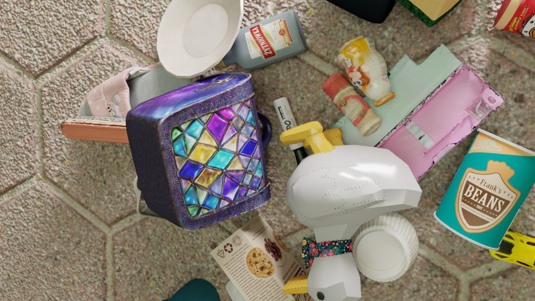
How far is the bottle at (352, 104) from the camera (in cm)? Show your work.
Edge pixels: (328, 77), (375, 131)
Actual span ≈ 11.2 cm
Span in pixels = √((375 − 328)² + (131 − 77)²) = 72 px
Focal length ≈ 430 px
Depth = focal length × actual span / span in pixels = 430 × 11.2 / 72 = 66.9 cm
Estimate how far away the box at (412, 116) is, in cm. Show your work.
Edge pixels: (347, 144), (446, 47)
Actual span ≈ 21.8 cm
Span in pixels = √((446 − 347)² + (144 − 47)²) = 139 px
Depth = focal length × actual span / span in pixels = 430 × 21.8 / 139 = 67.4 cm
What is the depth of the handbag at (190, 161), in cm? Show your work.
Edge pixels: (201, 78), (201, 228)
Actual span ≈ 23.4 cm
Span in pixels = 228 − 78 = 150 px
Depth = focal length × actual span / span in pixels = 430 × 23.4 / 150 = 67.1 cm
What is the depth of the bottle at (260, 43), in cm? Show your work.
Edge pixels: (215, 66), (304, 35)
Actual span ≈ 15.9 cm
Span in pixels = √((304 − 215)² + (66 − 35)²) = 94 px
Depth = focal length × actual span / span in pixels = 430 × 15.9 / 94 = 72.7 cm
